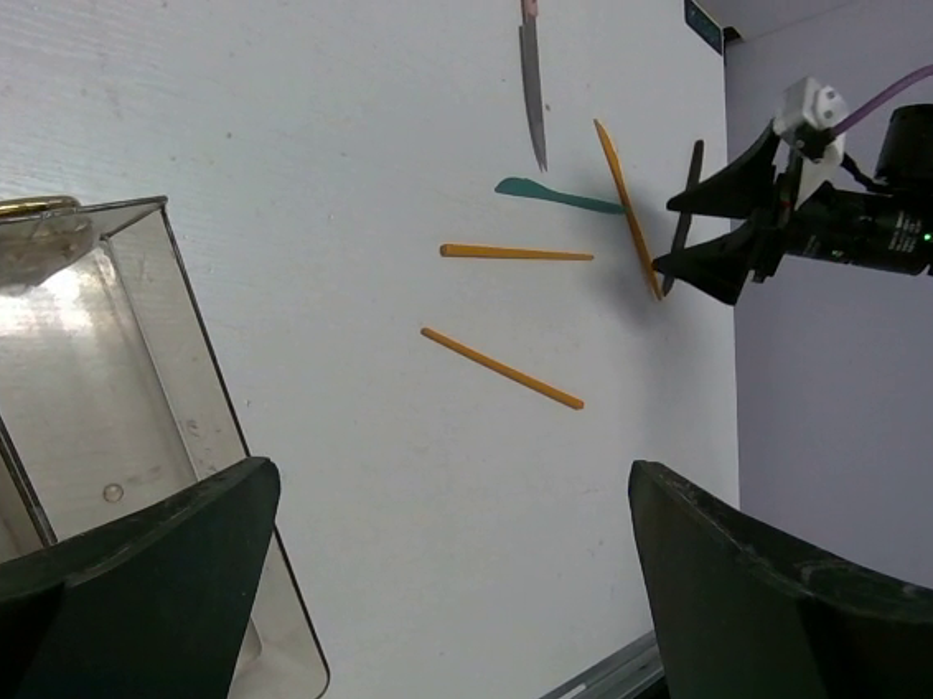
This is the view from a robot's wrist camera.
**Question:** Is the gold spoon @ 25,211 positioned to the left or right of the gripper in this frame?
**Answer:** Left

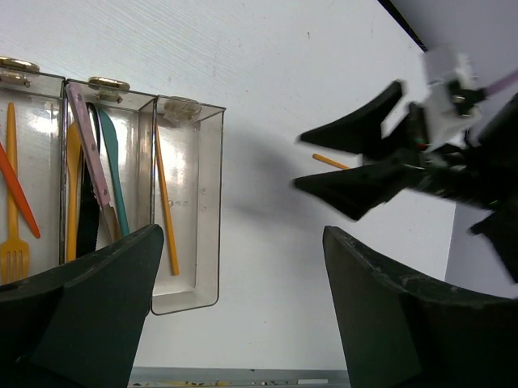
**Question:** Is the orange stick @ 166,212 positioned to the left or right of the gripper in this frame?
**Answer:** Left

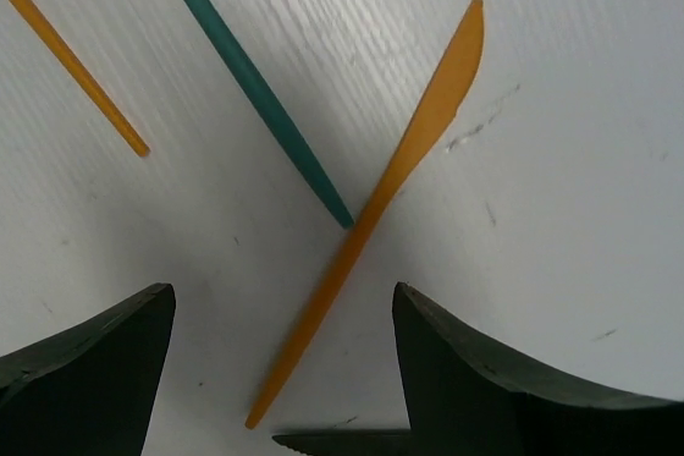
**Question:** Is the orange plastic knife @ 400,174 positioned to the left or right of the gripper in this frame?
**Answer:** Right

